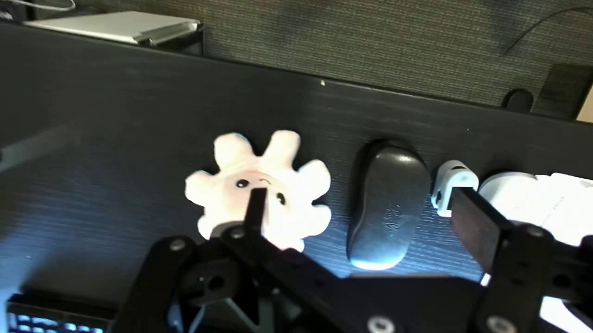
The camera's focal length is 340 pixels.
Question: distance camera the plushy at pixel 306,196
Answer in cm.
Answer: 40 centimeters

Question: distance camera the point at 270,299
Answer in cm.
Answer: 10 centimeters

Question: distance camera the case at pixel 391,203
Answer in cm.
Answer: 39 centimeters

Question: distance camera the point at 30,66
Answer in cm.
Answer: 36 centimeters

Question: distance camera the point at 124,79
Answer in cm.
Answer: 36 centimeters

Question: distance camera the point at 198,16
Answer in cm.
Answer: 100 centimeters

